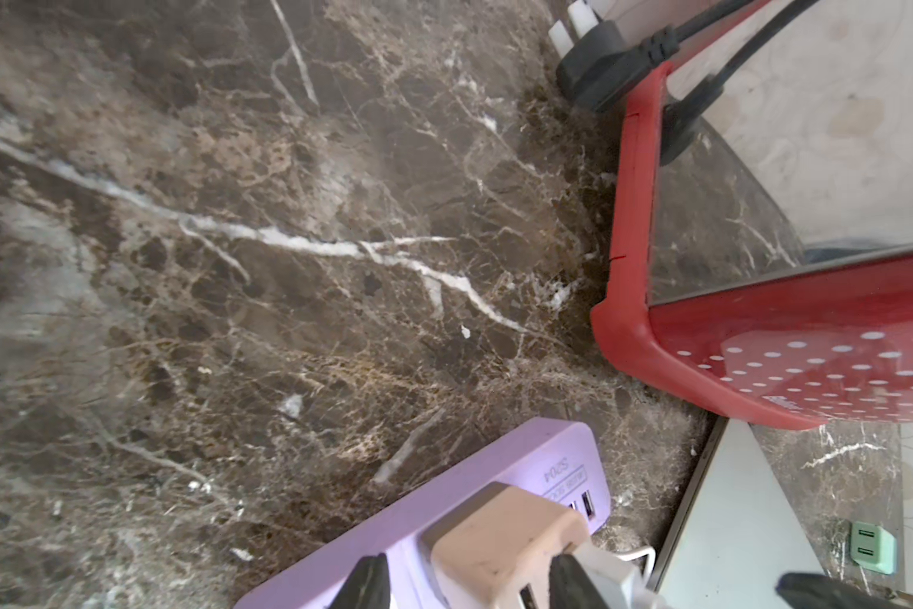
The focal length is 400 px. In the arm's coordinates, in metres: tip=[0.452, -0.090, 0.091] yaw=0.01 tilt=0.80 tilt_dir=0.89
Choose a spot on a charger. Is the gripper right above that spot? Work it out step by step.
Charger: at (500, 582)
Spot straight below the gripper: (361, 506)
Offset right in the image ≈ 0.013 m
Offset up in the image ≈ -0.005 m
Image right, in the arm's axes = (cos(yaw), sin(yaw)) = (cos(0.01), sin(0.01)) = (1.000, 0.010)
Image up, in the arm's axes = (-sin(yaw), cos(yaw)) = (-0.010, 1.000)
Move = offset right * image right + offset up * image up = 0.013 * (1.000, 0.010) + (-0.005) * (-0.010, 1.000) = (0.013, -0.005) m
Goal = tip + move = (0.452, -0.090) + (0.013, -0.005) = (0.465, -0.095) m
Distance to move = sqrt(0.013^2 + (-0.005)^2) = 0.014 m
Lined up (within 0.02 m)? 0.014 < 0.02, so yes
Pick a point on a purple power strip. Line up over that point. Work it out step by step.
Purple power strip: at (486, 466)
Spot straight below the gripper: (361, 506)
Offset right in the image ≈ 0.048 m
Offset up in the image ≈ 0.014 m
Image right, in the arm's axes = (cos(yaw), sin(yaw)) = (cos(0.01), sin(0.01)) = (1.000, 0.010)
Image up, in the arm's axes = (-sin(yaw), cos(yaw)) = (-0.010, 1.000)
Move = offset right * image right + offset up * image up = 0.048 * (1.000, 0.010) + 0.014 * (-0.010, 1.000) = (0.048, 0.014) m
Goal = tip + move = (0.452, -0.090) + (0.048, 0.014) = (0.500, -0.076) m
Distance to move = sqrt(0.048^2 + 0.014^2) = 0.050 m
Already lined up (within 0.02 m)? 0.050 >= 0.02, so no
